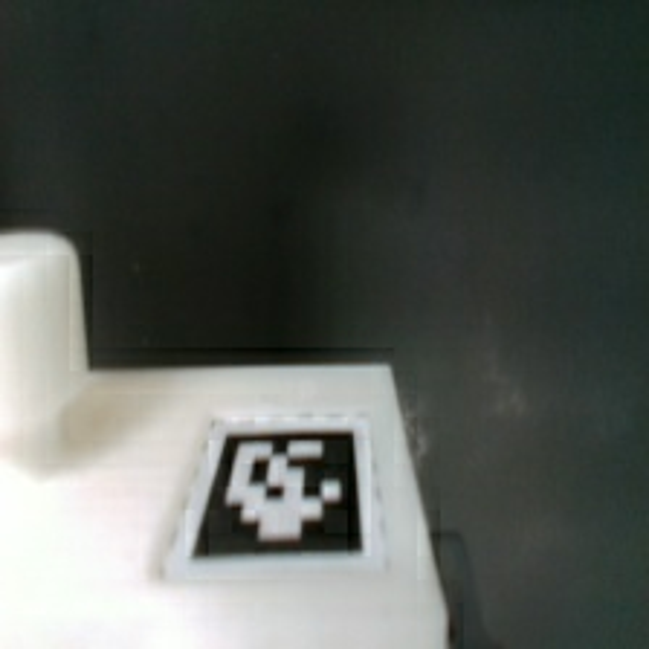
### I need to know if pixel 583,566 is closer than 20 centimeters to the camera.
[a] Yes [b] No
a

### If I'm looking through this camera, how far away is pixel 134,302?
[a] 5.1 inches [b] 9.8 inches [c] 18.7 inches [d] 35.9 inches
a

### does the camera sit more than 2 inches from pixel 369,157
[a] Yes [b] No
a

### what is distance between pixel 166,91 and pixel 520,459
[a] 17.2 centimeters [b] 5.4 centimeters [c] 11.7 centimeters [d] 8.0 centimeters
c

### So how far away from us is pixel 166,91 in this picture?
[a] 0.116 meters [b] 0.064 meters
a

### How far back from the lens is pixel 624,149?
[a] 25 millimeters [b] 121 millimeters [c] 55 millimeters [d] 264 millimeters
b

